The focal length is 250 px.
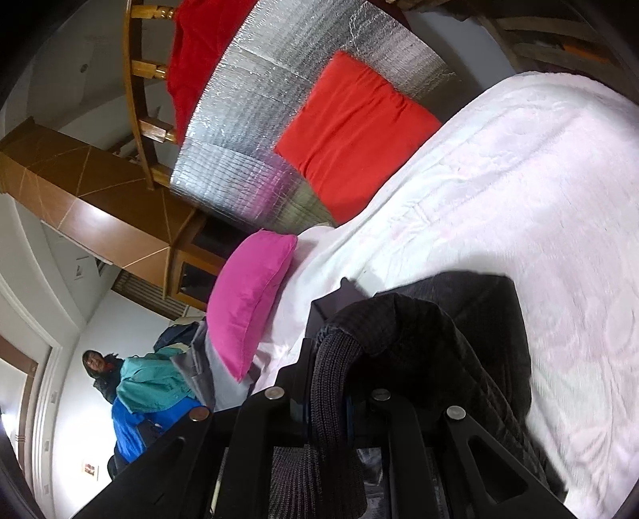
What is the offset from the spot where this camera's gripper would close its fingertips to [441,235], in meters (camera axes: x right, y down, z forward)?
(0.159, -0.097, 0.169)

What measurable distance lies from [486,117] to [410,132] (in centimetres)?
20.2

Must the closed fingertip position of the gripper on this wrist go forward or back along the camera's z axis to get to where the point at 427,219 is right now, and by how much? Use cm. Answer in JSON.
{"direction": "forward", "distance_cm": 20.8}

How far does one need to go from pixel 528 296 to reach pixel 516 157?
191mm

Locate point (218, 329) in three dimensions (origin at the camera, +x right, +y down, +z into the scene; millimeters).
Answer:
(-274, 128, 590)

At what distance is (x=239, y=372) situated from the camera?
0.57 m

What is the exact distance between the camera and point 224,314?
570mm

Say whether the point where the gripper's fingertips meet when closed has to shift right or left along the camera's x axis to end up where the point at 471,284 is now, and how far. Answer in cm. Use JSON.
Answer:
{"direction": "right", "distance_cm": 13.4}

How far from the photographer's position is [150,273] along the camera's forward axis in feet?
3.17

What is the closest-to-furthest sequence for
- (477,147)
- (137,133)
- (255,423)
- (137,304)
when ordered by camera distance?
(255,423)
(477,147)
(137,133)
(137,304)

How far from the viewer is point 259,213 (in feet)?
3.13

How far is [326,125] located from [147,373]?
1085mm

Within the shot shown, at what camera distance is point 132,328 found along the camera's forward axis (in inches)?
126.09

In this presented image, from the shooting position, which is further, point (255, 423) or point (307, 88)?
point (307, 88)

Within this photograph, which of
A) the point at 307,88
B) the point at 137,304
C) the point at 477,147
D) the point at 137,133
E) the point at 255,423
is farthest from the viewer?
the point at 137,304

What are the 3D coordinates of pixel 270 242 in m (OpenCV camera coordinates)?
(-0.121, -0.088, 0.553)

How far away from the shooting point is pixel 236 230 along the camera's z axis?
1.02 metres

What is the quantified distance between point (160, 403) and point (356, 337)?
3.255ft

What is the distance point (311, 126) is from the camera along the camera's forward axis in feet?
1.96

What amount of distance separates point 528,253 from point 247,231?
1021 millimetres

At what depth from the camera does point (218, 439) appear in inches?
2.43

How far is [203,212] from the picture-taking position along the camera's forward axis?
3.132 feet

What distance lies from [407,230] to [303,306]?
28.8 centimetres

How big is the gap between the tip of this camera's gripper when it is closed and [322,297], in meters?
0.35

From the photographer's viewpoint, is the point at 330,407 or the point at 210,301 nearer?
the point at 330,407

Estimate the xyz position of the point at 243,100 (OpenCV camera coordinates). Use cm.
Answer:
(-24.9, -56.8, 58.3)

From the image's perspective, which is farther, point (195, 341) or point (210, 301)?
point (195, 341)
